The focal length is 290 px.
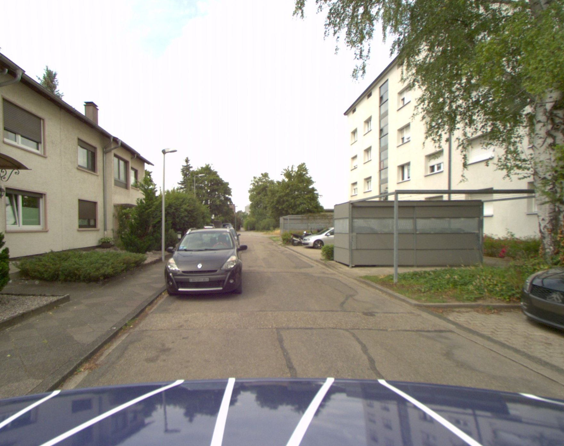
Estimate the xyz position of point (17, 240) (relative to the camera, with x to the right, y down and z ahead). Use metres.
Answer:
(-8.59, 0.56, 8.14)

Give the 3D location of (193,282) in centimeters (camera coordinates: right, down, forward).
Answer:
(-177, 117, 549)

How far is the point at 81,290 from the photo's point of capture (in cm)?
596

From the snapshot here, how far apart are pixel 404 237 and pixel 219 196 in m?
37.7

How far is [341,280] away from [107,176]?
12705mm

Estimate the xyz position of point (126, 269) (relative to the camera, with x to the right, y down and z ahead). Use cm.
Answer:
(-443, 130, 759)

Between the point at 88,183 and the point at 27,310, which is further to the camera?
the point at 88,183

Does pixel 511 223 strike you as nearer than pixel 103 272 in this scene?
No

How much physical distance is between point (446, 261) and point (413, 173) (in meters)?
12.7

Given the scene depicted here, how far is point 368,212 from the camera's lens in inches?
419

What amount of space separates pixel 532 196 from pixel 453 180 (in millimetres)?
12214

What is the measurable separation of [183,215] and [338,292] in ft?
60.5

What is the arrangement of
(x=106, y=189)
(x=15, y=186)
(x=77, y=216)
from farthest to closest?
(x=106, y=189) → (x=77, y=216) → (x=15, y=186)

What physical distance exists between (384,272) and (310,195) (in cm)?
2028

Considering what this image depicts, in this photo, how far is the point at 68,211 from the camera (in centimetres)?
1094

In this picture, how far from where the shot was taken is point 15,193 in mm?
8113

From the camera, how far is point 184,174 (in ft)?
155

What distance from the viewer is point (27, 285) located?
6.03 metres

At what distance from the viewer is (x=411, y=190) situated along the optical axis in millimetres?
22502

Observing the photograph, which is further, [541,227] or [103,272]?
[541,227]

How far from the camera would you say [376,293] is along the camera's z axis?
23.6 feet

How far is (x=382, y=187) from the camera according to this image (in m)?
27.3

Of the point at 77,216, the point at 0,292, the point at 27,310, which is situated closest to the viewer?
the point at 0,292
